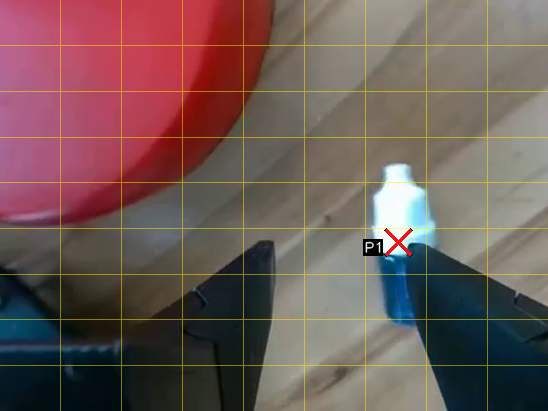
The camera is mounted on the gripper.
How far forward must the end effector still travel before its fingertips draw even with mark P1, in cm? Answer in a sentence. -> I'd say 1.8 cm.
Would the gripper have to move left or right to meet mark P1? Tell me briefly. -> Looks like right.
